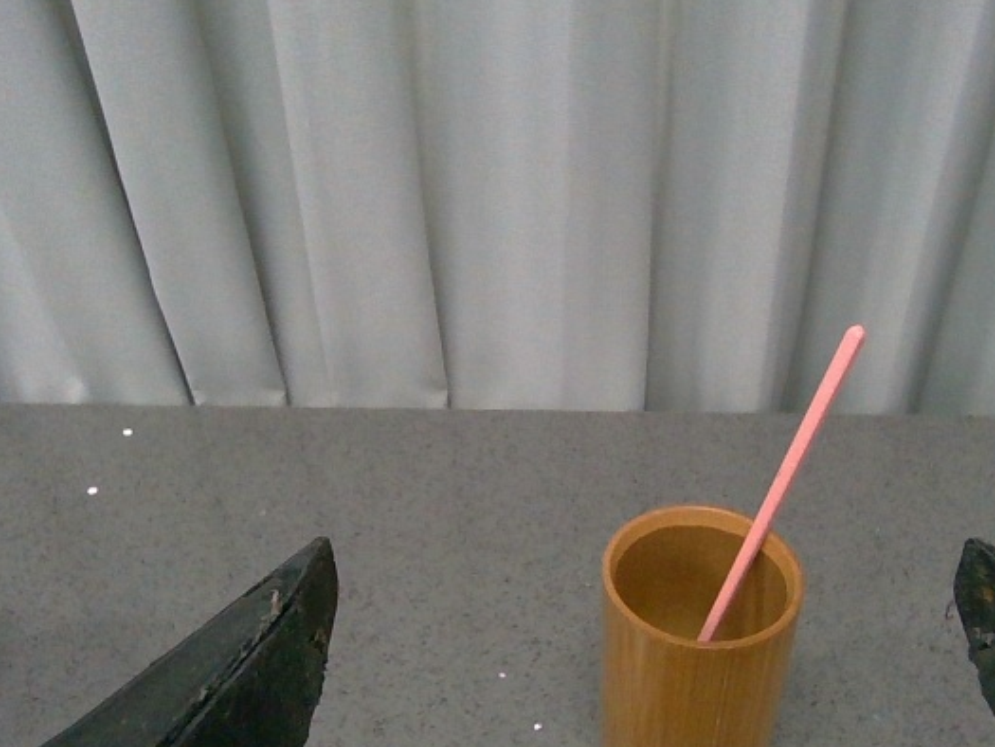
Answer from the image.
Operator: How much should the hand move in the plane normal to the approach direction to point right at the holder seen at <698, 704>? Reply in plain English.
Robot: The sideways and vertical offset from the gripper's axis to the holder seen at <698, 704> is 1.7 inches to the right and 7.3 inches down.
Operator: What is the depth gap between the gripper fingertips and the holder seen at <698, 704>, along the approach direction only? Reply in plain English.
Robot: The along-axis distance from the fingertips to the holder seen at <698, 704> works out to 4.6 inches.
